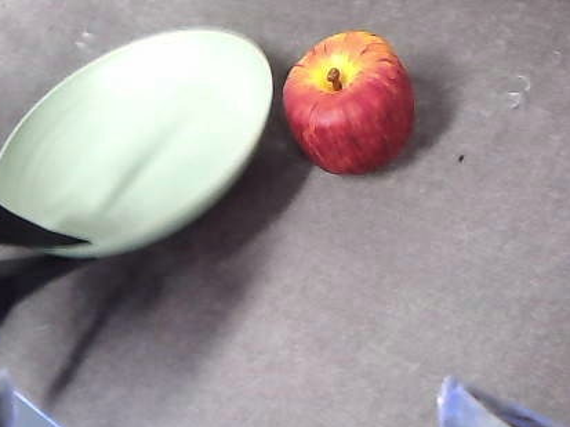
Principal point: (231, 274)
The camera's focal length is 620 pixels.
### Give the vector from the gripper fingertips to the apple in centimetres, in the camera frame with x forward, y left, z up.
(18.7, -6.0, 11.9)

